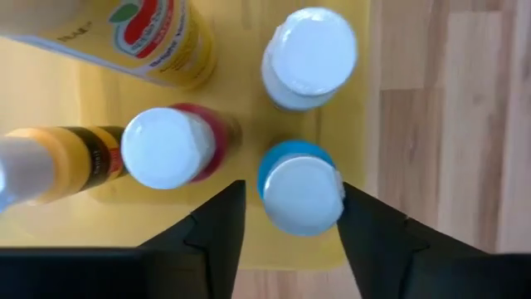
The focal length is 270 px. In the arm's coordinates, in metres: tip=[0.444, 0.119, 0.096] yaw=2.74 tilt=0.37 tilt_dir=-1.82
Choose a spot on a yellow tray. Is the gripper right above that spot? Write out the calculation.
Yellow tray: pixel (133, 211)
Spot straight below the gripper: (292, 198)
Error right in the picture ≈ -0.111 m
Error up in the picture ≈ -0.022 m
Picture right, in the arm's axes = (cos(yaw), sin(yaw)) = (cos(2.74), sin(2.74)) = (-0.920, 0.391)
Picture up, in the arm's axes = (-sin(yaw), cos(yaw)) = (-0.391, -0.920)
Move = error right × picture right + error up × picture up = -0.111 × (-0.920, 0.391) + (-0.022) × (-0.391, -0.920) = (0.111, -0.023) m
New position = tip + move = (0.444, 0.119) + (0.111, -0.023) = (0.555, 0.096) m
Length of the move = √(0.111² + (-0.023)²) = 0.113 m
Lined up (within 0.02 m)? 0.113 ≥ 0.02, so no
